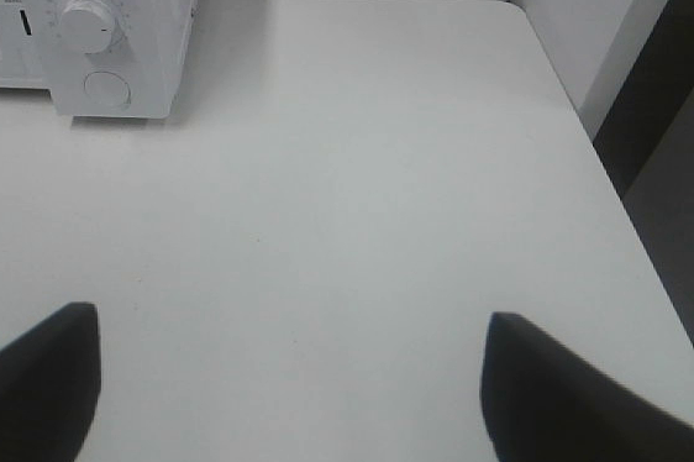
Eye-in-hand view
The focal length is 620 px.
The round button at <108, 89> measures 0.036 m across.
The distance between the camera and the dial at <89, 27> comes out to 0.437 m.
